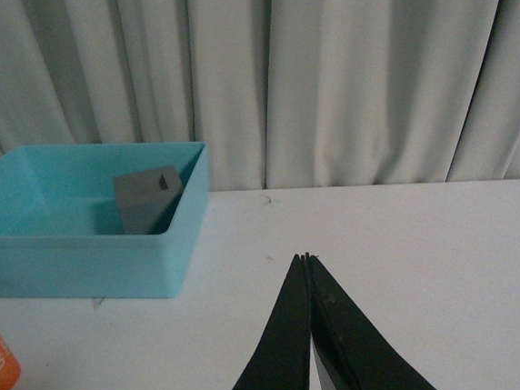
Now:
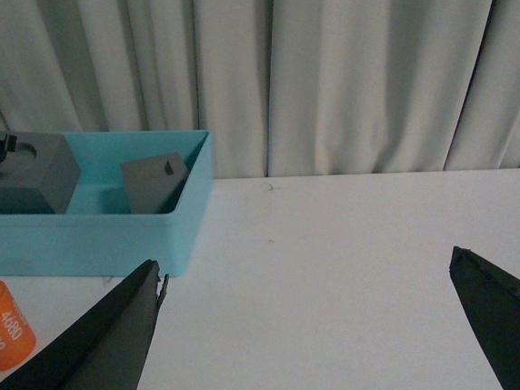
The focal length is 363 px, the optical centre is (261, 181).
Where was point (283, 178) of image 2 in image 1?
[281, 190]
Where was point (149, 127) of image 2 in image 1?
[143, 138]
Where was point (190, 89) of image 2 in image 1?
[185, 99]
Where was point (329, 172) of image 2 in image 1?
[329, 183]
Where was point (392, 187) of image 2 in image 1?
[394, 199]
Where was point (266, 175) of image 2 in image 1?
[264, 186]
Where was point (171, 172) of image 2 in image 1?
[165, 186]
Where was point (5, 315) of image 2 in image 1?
out of view
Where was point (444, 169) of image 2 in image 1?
[447, 180]
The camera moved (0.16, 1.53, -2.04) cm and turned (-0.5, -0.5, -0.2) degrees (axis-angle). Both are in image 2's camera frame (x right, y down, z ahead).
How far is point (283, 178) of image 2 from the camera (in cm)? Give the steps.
Match in image 1: (281, 190)
Lens distortion: small
Without the rotation = (281, 190) rotated by (0.5, 0.5, 0.2) degrees = (284, 187)
Parallax in y = 187 − 178 = 9 px, too small to triangulate
Depth by eye ≈ 65.5 cm
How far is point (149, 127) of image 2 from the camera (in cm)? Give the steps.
Match in image 1: (143, 138)
Lens distortion: small
Without the rotation = (143, 138) rotated by (0.5, 0.5, 0.2) degrees = (147, 135)
Parallax in y = 135 − 127 = 8 px, too small to triangulate
Depth by eye ≈ 60.1 cm
